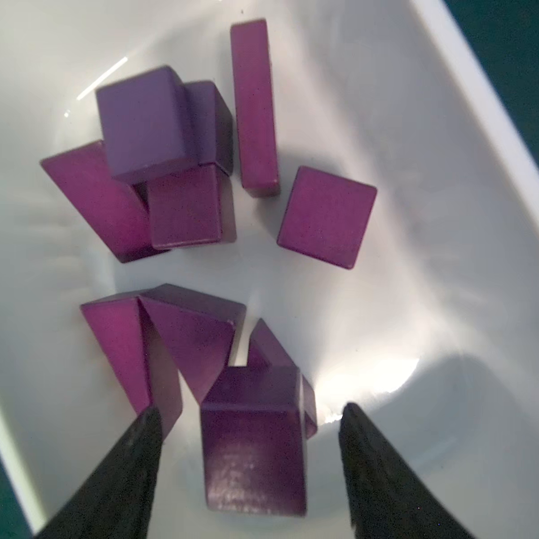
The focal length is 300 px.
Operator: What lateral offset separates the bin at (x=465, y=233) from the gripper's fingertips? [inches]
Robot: 2.7 inches to the right
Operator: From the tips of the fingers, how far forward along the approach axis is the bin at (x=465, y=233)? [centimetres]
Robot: 2.7 centimetres
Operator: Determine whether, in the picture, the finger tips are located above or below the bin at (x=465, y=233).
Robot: below
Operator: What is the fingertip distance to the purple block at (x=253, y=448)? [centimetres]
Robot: 1.0 centimetres
